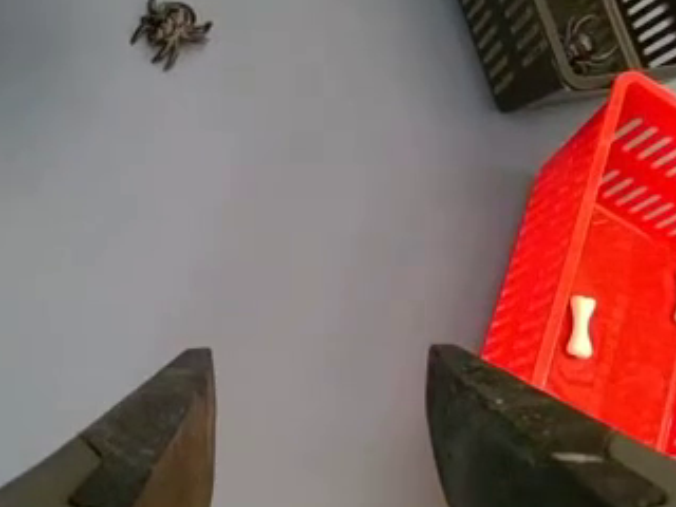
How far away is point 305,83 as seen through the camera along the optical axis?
274mm

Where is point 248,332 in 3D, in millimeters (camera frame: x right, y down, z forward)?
(-32, 28, 238)

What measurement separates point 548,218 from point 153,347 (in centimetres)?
15.1

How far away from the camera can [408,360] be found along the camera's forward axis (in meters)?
0.26

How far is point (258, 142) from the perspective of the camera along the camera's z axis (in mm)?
259

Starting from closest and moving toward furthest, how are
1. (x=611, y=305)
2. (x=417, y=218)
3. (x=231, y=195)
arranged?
(x=231, y=195)
(x=417, y=218)
(x=611, y=305)

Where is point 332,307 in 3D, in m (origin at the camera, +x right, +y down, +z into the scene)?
(-0.003, 0.020, 0.253)

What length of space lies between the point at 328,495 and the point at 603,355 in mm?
129

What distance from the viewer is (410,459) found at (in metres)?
0.25

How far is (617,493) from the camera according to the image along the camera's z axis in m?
0.07

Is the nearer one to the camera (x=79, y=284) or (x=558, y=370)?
(x=79, y=284)

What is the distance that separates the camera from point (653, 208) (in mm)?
305

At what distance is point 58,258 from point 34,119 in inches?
1.99

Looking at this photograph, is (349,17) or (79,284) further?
(349,17)

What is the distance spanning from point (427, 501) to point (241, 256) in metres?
0.11

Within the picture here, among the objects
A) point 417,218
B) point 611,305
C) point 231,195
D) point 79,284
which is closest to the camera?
point 79,284

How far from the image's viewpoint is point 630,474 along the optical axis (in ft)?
0.23

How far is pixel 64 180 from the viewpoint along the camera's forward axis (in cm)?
22.7

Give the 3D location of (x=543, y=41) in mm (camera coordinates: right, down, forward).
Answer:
(72, -75, 256)

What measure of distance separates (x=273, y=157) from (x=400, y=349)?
0.282 feet

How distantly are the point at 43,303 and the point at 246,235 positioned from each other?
74 millimetres

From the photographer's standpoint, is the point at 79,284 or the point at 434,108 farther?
the point at 434,108

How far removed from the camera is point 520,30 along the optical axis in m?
0.27
